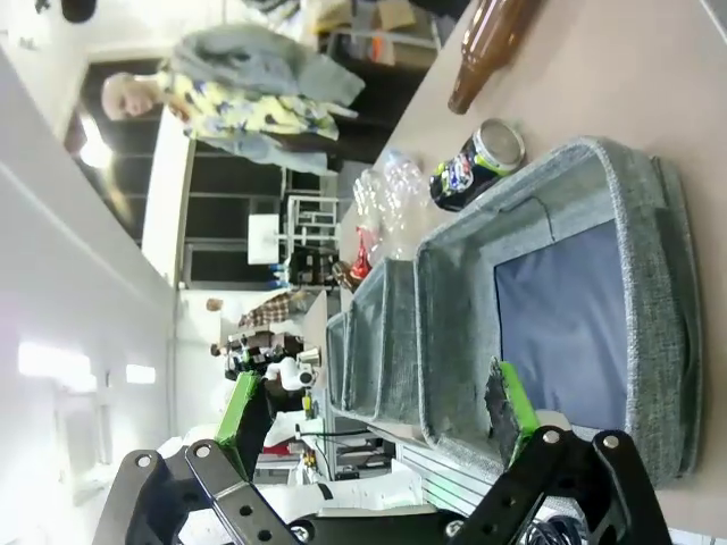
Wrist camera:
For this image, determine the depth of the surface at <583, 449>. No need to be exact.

4 inches.

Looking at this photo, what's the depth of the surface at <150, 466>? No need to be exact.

4 inches.

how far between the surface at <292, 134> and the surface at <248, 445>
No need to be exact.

50 inches.

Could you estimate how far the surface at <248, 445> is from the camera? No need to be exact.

5 inches.

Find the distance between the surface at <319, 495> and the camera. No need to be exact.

37 inches.

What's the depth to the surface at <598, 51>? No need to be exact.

11 inches.

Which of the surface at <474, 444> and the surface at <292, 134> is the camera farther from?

The surface at <292, 134>.

